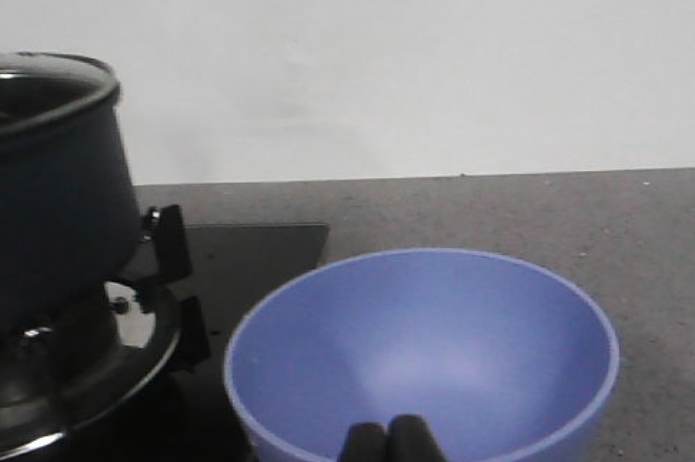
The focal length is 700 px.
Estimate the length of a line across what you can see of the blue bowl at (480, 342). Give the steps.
Real size ≈ 13.8 cm
Opposite edges: (226, 363), (607, 399)
Apparent size = √((607 - 226)² + (399 - 363)²) = 383 px
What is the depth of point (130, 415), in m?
0.35
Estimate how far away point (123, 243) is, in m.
0.35
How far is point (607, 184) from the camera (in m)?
0.57
